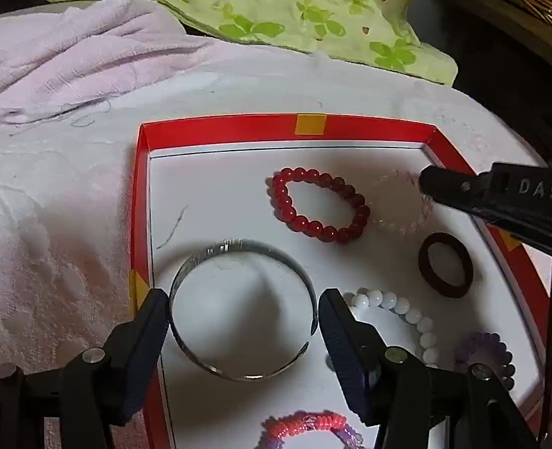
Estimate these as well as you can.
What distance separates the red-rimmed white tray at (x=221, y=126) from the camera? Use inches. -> 8.2 in.
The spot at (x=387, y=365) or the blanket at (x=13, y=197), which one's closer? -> The spot at (x=387, y=365).
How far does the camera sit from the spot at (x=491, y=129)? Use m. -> 0.434 m.
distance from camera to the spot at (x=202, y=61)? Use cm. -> 35.0 cm.
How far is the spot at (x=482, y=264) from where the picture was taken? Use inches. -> 8.1 in.
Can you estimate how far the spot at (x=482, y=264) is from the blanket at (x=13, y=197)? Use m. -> 0.356 m.
